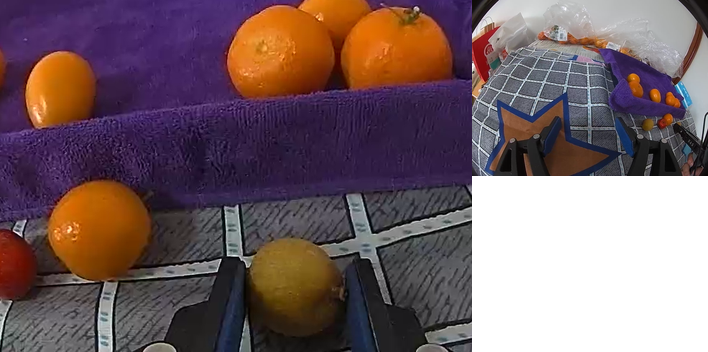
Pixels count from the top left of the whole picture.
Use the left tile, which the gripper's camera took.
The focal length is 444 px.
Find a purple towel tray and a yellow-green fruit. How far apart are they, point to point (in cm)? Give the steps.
Purple towel tray: at (216, 145), depth ≈ 13.3 cm
Yellow-green fruit: at (295, 297), depth ≈ 10.5 cm
Gap across the image ≈ 4.5 cm
Depth gap = 13.3 - 10.5 = 2.8 cm
Distance = √(gap across the image² + depth gap²) = √(4.5² + 2.8²) = 5.3 cm
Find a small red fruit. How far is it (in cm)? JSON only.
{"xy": [2, 263], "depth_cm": 11.7}
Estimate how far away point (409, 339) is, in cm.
8.5
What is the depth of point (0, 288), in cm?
11.7
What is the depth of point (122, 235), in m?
0.124
